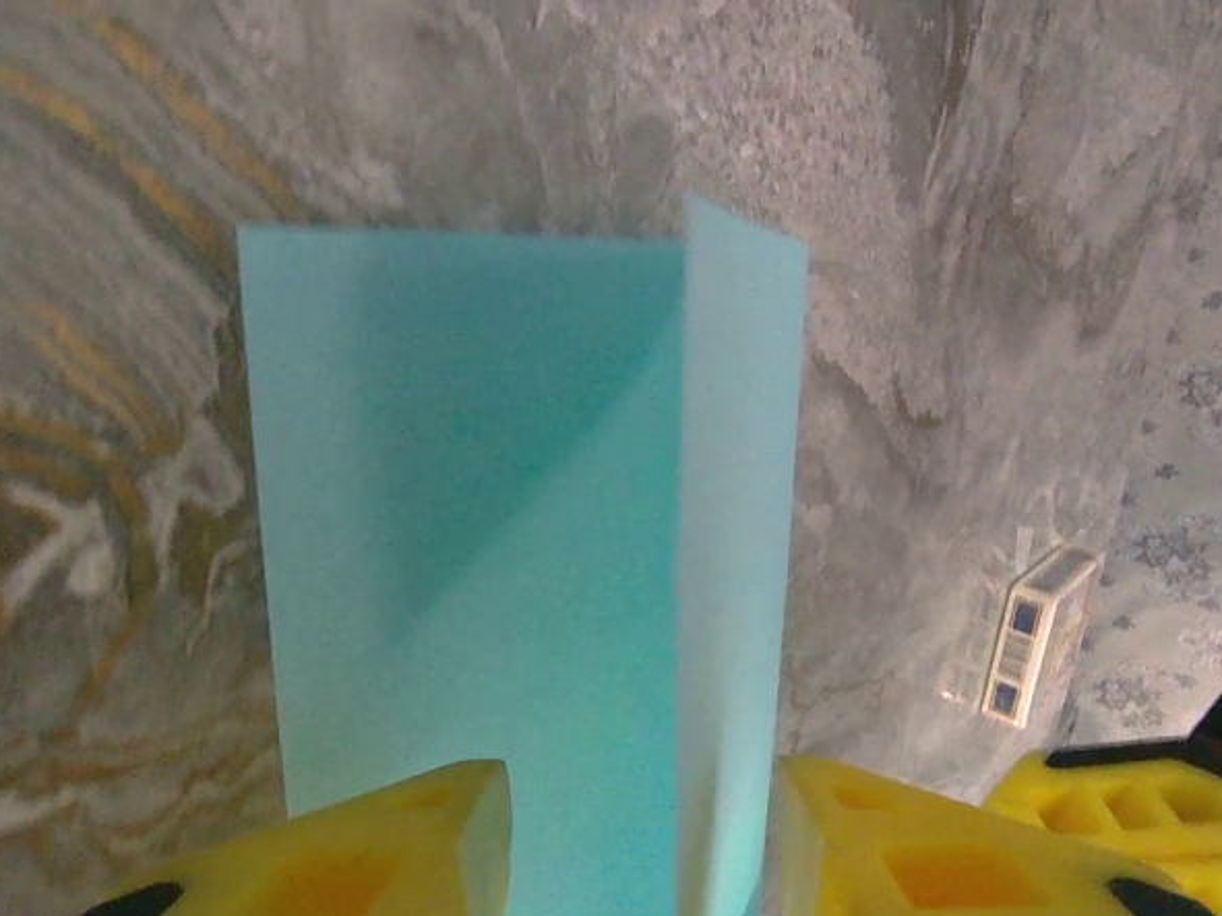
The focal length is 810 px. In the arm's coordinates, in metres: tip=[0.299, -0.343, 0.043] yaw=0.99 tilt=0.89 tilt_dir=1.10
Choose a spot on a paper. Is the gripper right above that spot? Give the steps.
Paper: pixel (513, 569)
Where the gripper would land: (483, 714)
Error right in the image ≈ -0.006 m, ignoring height (the point only appears right of the landing spot because of the viewpoint)
Error up in the image ≈ 0.028 m
Image right, in the arm's axes = (cos(yaw), sin(yaw)) = (cos(0.99), sin(0.99)) = (0.549, 0.836)
Image up, in the arm's axes = (-sin(yaw), cos(yaw)) = (-0.836, 0.549)
Move = error right × image right + error up × image up = -0.006 × (0.549, 0.836) + 0.028 × (-0.836, 0.549) = (-0.027, 0.010) m
Goal = tip + move = (0.299, -0.343) + (-0.027, 0.010) = (0.272, -0.333) m
Length of the move = √((-0.027)² + 0.010²) = 0.029 m
Lined up (within 0.02 m)? 0.029 ≥ 0.02, so no
